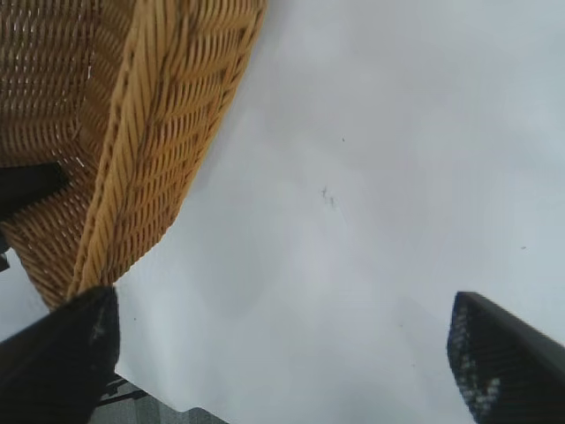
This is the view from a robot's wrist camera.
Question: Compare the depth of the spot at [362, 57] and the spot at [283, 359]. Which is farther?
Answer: The spot at [283, 359].

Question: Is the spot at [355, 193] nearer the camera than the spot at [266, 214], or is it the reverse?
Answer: The spot at [355, 193].

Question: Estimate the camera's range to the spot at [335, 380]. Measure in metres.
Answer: 0.340 m.

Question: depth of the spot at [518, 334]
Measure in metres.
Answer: 0.095 m.

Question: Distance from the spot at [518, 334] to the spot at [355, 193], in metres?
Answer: 0.215 m.

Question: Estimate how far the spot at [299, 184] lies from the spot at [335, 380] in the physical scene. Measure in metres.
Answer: 0.149 m.

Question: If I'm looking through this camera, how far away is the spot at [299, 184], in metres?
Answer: 0.337 m.

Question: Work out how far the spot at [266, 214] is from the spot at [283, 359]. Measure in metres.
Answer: 0.121 m.

